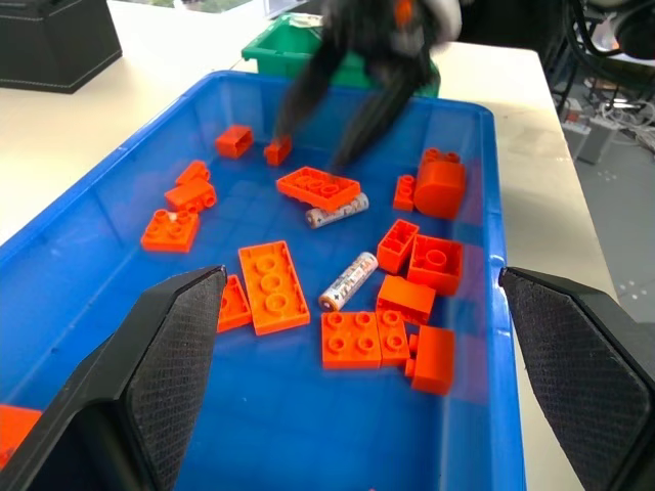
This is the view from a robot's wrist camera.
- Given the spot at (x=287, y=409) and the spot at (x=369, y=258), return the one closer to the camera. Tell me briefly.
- Should be the spot at (x=287, y=409).
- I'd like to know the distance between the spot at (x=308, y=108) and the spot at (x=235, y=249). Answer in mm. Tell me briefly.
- Close to 107 mm.
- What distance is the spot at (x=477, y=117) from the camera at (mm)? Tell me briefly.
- About 309 mm.
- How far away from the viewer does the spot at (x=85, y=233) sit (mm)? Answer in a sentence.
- The camera is 221 mm from the spot at (x=85, y=233).
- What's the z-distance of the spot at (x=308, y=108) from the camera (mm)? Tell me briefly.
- Maybe 273 mm.
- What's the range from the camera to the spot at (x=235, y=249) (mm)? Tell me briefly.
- Close to 267 mm.
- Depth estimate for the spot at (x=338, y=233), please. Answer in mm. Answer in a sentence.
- Its depth is about 281 mm.
